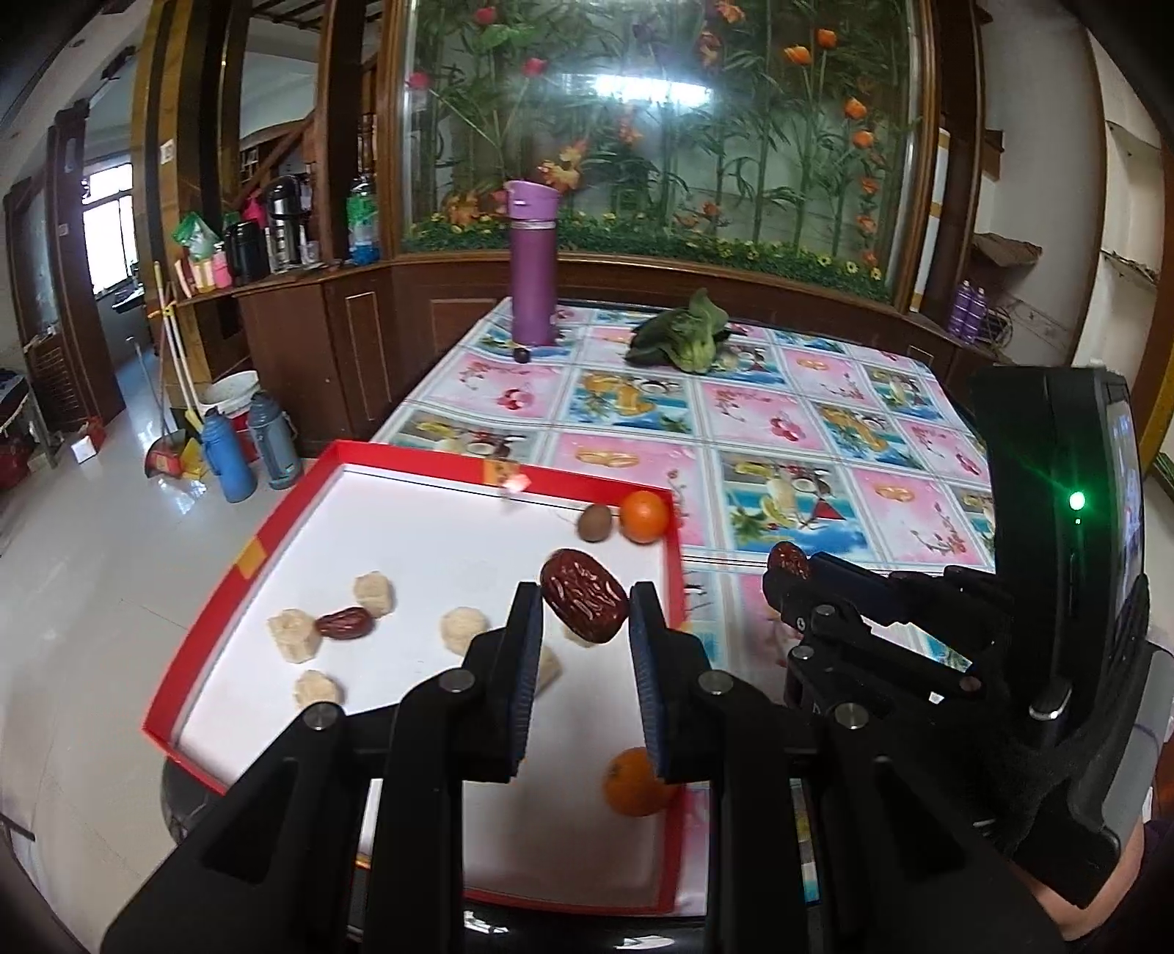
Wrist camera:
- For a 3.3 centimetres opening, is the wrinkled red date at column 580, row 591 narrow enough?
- yes
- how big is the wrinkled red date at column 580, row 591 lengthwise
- 2.7 centimetres
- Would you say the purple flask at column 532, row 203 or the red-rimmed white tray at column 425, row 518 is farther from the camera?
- the purple flask
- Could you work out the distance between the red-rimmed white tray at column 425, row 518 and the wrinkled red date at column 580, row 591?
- 21.4 centimetres
